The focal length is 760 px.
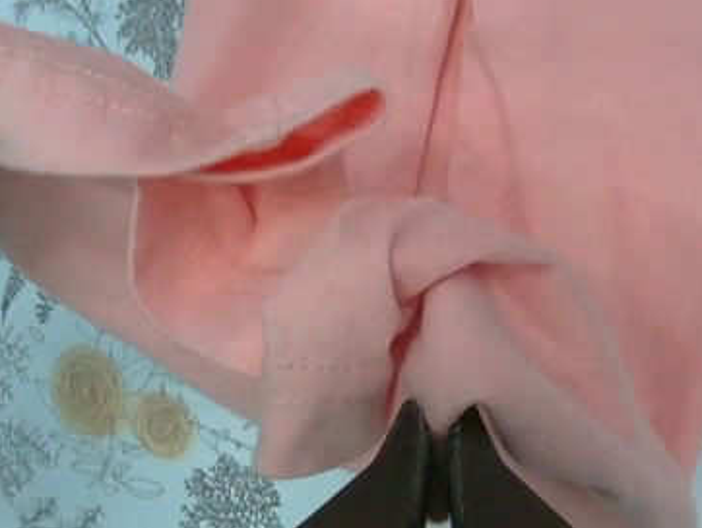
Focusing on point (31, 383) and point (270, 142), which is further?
point (31, 383)

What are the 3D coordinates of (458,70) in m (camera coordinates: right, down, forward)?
(0.035, -0.062, 0.248)

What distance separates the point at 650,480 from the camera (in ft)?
0.476

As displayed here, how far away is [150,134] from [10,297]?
23.4 cm

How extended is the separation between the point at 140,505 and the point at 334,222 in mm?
227

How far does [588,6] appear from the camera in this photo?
0.751ft

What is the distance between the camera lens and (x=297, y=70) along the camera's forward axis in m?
0.275

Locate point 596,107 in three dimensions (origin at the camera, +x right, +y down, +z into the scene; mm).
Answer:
(75, -48, 229)

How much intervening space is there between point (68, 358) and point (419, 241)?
0.244 m

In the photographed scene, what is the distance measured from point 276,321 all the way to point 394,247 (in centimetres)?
2.6

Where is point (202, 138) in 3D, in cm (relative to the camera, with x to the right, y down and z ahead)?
(-2.9, -2.4, 15.6)

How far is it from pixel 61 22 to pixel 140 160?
0.701ft

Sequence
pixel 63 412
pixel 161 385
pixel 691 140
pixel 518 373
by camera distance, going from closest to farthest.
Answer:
pixel 518 373 → pixel 691 140 → pixel 161 385 → pixel 63 412

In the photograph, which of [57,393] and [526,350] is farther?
[57,393]

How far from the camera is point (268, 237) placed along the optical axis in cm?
17.4

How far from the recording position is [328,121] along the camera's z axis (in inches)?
6.29

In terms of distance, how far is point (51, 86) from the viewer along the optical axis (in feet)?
0.530

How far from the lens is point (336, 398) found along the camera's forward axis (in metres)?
0.145

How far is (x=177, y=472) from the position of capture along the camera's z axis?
0.323 meters

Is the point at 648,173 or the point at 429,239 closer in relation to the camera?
the point at 429,239

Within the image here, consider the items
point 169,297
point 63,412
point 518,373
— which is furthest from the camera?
point 63,412

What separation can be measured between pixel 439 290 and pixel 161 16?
215 millimetres

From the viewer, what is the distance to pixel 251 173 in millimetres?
158
